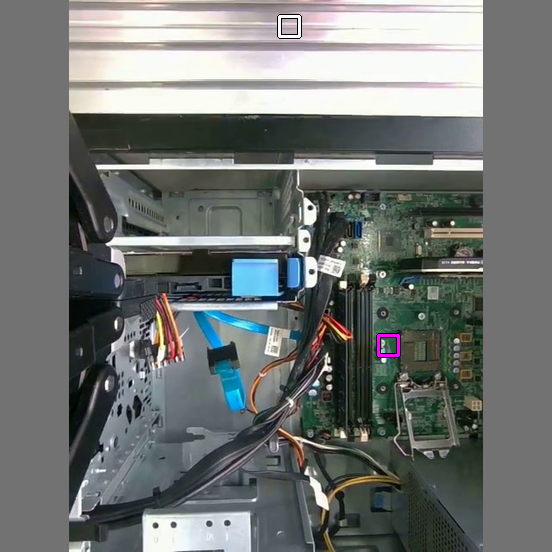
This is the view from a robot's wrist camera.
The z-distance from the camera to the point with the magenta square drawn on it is 0.341m.
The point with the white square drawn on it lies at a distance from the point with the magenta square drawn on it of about 0.341m.
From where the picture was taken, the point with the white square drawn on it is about 0.349m away.
